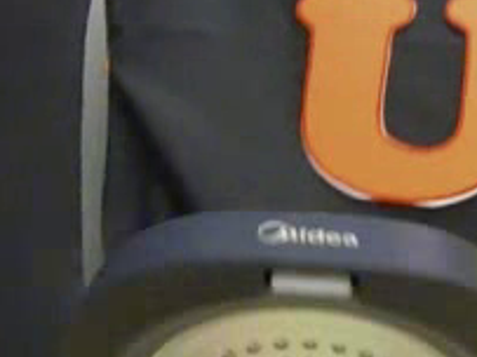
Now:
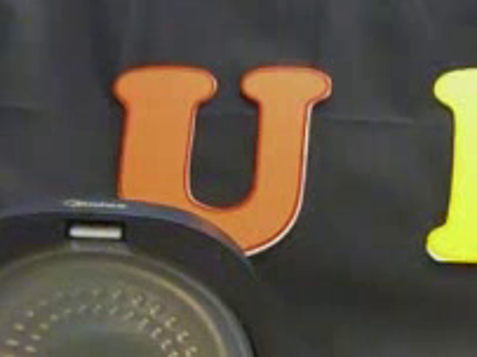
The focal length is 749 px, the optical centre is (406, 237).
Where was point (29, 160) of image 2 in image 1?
[200, 89]
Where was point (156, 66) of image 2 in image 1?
out of view
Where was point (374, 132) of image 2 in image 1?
out of view
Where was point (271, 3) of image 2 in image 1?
out of view
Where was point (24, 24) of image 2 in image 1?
out of view
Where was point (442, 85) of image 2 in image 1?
out of view
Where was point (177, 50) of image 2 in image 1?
out of view
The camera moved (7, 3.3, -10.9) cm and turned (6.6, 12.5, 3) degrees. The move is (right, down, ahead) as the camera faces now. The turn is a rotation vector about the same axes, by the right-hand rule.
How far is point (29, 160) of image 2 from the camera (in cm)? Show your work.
Same point in image 1: (200, 89)
Lens distortion: too large to triangulate
Depth ≈ 96.2 cm
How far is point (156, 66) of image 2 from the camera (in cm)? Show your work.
Same point in image 1: out of view, so can't triangulate
Depth ≈ 97.5 cm
